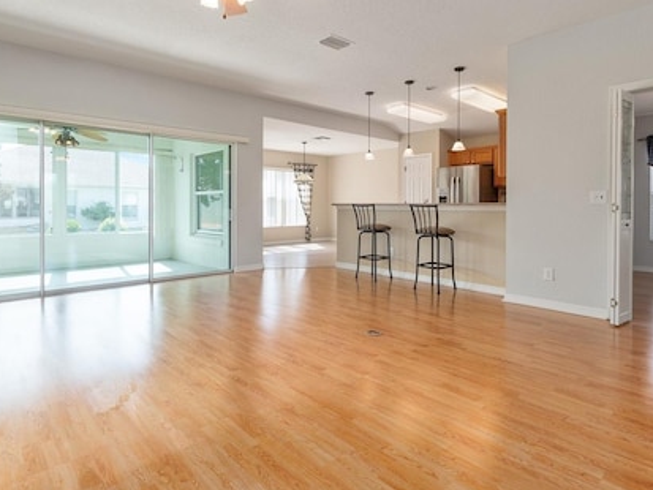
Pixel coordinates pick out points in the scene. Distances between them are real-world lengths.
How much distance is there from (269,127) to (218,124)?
5.49 feet

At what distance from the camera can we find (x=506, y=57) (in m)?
4.78

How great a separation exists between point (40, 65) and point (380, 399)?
5.17 meters

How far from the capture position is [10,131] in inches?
188

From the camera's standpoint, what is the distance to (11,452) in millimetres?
1971

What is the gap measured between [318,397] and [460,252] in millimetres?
3688

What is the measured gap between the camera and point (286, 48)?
15.2ft

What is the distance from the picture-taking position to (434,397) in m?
2.49

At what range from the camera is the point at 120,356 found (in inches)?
124

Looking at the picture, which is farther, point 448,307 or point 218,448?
point 448,307

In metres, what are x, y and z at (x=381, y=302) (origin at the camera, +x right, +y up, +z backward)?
(0.62, -0.63, -4.78)

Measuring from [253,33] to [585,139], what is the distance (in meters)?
3.53

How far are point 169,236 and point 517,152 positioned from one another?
4877mm

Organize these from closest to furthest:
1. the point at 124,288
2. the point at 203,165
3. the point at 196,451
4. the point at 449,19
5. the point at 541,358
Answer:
the point at 196,451 → the point at 541,358 → the point at 449,19 → the point at 124,288 → the point at 203,165

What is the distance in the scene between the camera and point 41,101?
479cm

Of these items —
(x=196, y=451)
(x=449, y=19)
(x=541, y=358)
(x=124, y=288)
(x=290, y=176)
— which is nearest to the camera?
(x=196, y=451)

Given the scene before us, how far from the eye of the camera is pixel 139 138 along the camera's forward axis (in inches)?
227

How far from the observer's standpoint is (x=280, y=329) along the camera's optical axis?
3.79 m

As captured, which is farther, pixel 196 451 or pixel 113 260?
pixel 113 260

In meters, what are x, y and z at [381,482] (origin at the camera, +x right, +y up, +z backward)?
(0.22, -0.94, -1.77)

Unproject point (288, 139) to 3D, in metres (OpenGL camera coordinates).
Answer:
(-0.87, 2.46, -9.56)

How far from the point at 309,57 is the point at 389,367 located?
12.4 ft

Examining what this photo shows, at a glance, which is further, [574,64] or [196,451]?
[574,64]
